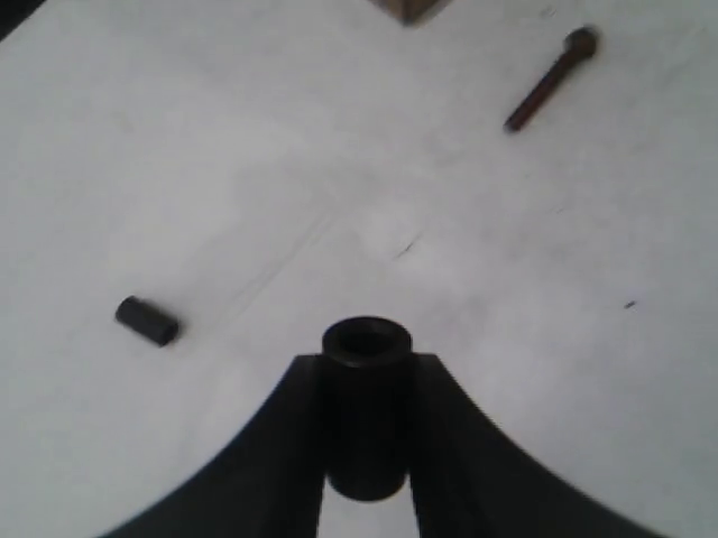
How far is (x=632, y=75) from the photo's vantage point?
0.344 metres

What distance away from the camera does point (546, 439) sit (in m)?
0.295

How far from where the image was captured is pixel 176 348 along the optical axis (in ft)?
1.124

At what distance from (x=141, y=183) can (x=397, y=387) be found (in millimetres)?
324

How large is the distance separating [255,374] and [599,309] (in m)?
0.201

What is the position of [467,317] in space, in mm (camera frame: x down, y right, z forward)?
(42, 62, 319)

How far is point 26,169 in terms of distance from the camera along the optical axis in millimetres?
398

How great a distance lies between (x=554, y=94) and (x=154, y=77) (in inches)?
10.89

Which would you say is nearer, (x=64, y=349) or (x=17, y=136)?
(x=64, y=349)

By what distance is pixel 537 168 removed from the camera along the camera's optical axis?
33.8cm

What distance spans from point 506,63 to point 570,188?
9.4 centimetres

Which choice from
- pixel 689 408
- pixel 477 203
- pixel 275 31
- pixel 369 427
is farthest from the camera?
pixel 275 31

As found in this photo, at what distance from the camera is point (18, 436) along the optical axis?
0.342m

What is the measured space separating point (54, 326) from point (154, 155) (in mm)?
130

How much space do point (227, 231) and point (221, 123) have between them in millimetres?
79

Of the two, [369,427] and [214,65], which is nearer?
[369,427]

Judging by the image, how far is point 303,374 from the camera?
4.10 inches

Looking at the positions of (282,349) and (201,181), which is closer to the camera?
(282,349)

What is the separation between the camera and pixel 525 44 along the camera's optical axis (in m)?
0.362

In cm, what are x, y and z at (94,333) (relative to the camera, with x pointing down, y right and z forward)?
(5.6, -16.8, 35.4)

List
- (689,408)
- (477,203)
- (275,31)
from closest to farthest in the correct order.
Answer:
(689,408), (477,203), (275,31)

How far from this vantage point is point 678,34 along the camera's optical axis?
13.64 inches

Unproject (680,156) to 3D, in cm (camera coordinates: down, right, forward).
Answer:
(-5.2, 18.7, 32.6)
